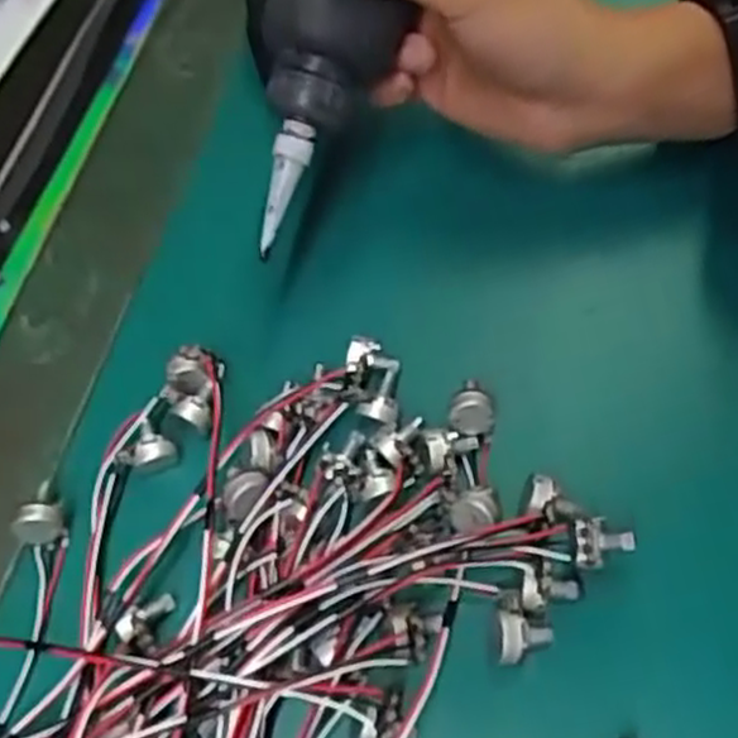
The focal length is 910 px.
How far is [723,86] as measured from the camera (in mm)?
325

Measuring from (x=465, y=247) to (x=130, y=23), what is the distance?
19.3 cm

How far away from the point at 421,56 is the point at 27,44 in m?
0.165

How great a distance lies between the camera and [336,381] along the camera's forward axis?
33.5 cm

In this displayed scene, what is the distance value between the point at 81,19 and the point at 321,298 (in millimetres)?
163

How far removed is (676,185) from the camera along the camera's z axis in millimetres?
369

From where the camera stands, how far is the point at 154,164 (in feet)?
1.273

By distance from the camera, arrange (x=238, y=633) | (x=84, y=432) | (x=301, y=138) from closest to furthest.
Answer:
(x=238, y=633) < (x=301, y=138) < (x=84, y=432)

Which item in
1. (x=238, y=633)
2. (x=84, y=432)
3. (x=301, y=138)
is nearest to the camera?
(x=238, y=633)

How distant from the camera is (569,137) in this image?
0.339m

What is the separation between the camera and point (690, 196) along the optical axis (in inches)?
14.50

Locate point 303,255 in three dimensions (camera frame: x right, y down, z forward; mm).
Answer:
(-27, -46, 373)

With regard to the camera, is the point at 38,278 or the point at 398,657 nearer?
the point at 398,657

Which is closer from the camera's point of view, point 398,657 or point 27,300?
point 398,657

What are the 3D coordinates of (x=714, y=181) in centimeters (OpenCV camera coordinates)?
(14.0, -7.6, 36.0)

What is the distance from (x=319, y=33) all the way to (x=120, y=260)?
0.431 ft

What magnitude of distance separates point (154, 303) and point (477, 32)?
0.165 m

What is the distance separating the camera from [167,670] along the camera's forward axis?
285mm

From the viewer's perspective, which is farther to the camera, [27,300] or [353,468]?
[27,300]

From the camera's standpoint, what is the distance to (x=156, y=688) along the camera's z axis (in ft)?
0.945

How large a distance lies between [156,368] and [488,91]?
16.9 centimetres

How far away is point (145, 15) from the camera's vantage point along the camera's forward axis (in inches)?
17.06

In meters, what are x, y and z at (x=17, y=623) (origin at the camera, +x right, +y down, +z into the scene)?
(-0.123, 0.089, 0.332)
